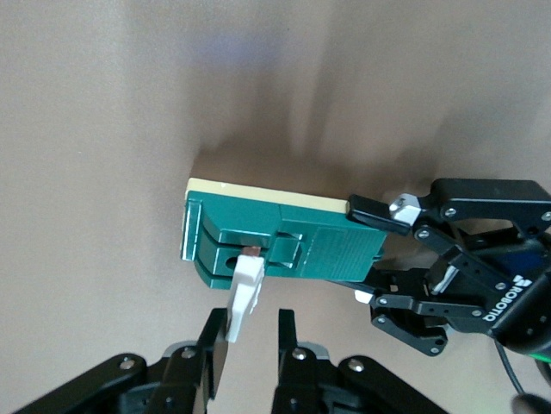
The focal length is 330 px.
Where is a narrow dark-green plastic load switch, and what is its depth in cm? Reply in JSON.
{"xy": [306, 239], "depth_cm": 19.1}
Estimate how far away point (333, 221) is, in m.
0.193
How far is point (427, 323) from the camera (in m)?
0.238
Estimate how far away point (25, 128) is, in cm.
17.2
